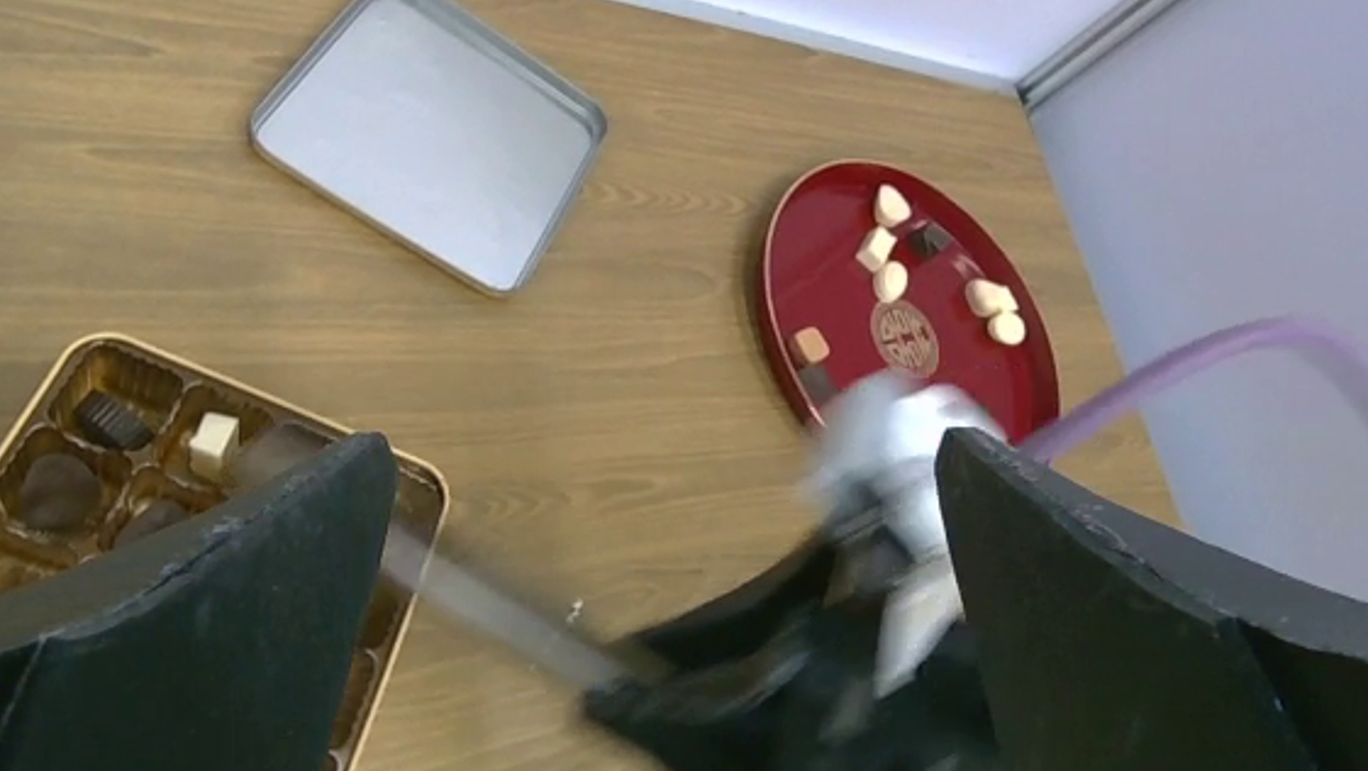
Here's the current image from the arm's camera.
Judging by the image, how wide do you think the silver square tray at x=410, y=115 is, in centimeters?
Approximately 18.8 centimeters

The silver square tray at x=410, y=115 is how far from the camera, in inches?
Approximately 24.2 inches

